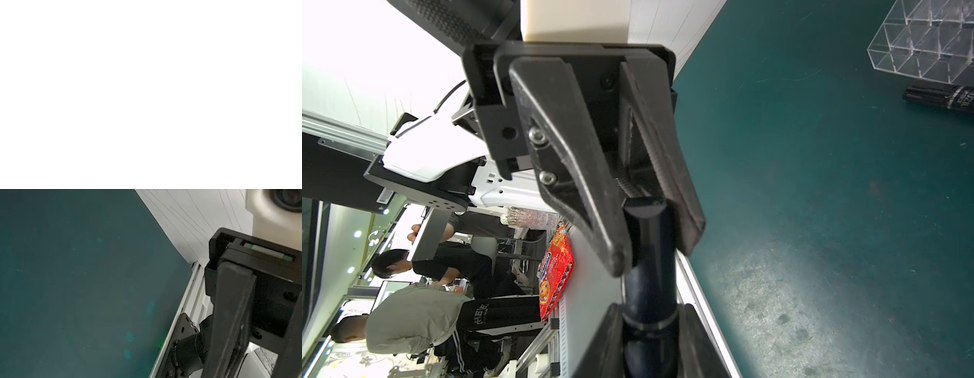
[INFO] nearer the camera, pixel <274, 270> or pixel <86, 280>: Pixel <274, 270>
[INFO] Euclidean pixel <7, 265>–pixel <196, 363>: 32.4 cm
[INFO] range to pixel <7, 265>: 38.1 cm
[INFO] estimated depth of pixel <196, 363>: 49.8 cm
[INFO] pixel <21, 291> depth from viewpoint: 38.1 cm
[INFO] true distance pixel <86, 280> to pixel <21, 291>: 9.8 cm
